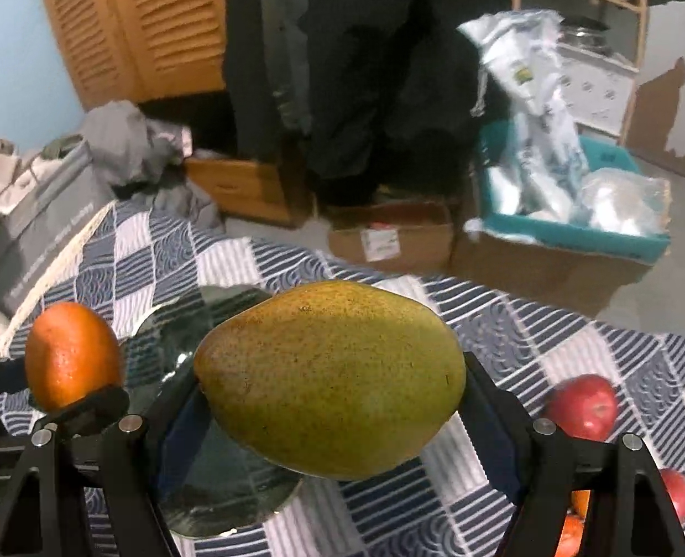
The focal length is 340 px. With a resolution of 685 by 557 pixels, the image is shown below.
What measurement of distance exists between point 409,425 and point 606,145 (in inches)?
29.74

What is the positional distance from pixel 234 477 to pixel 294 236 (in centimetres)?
74.4

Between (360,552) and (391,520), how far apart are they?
0.035m

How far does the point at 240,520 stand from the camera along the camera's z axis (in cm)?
22.9

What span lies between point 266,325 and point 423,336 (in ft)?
0.147

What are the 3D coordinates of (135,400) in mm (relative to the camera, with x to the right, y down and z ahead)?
(-227, 136, 309)

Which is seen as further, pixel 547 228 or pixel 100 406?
pixel 547 228

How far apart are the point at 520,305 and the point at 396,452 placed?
10.70 inches

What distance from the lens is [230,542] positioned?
0.699 ft

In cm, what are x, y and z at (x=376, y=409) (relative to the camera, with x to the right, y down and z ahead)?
(0.9, 3.4, 8.4)

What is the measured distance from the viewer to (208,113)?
85.4 centimetres

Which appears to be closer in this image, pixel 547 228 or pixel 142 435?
pixel 142 435

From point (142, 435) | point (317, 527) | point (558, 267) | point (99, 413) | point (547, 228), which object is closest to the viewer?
point (142, 435)

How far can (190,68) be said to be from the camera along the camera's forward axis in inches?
24.34

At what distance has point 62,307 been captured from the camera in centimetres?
13.0

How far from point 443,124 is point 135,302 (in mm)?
552

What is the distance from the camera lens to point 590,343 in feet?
0.883

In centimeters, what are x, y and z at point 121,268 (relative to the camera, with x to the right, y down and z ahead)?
(-32.5, -1.2, 42.9)

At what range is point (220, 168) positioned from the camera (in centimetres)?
85.8

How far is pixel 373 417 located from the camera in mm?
84

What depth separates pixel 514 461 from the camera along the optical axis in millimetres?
64

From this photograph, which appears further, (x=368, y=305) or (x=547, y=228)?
(x=547, y=228)

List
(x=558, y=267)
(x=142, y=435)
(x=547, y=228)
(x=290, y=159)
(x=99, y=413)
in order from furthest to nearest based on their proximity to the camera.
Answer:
(x=290, y=159) → (x=558, y=267) → (x=547, y=228) → (x=99, y=413) → (x=142, y=435)
